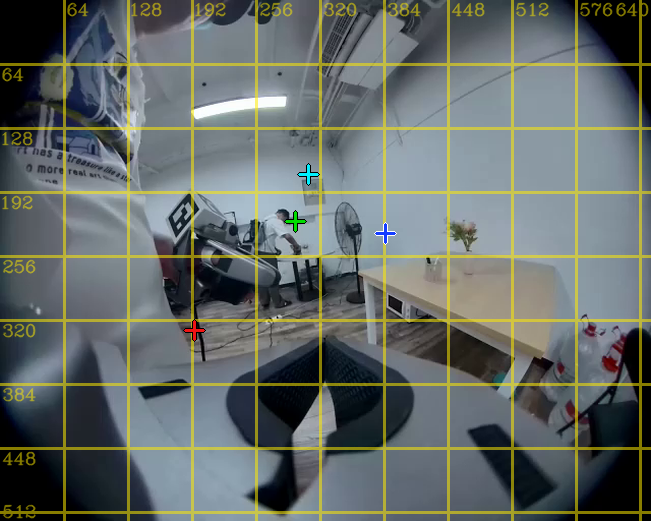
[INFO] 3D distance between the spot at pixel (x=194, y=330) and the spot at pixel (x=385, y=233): 3.28 m
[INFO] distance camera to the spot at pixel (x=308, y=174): 3.05 m
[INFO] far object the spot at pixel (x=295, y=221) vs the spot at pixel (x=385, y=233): The spot at pixel (x=295, y=221)
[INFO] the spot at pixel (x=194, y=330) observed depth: 1.78 m
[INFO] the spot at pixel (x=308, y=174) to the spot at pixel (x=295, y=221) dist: 1.07 m
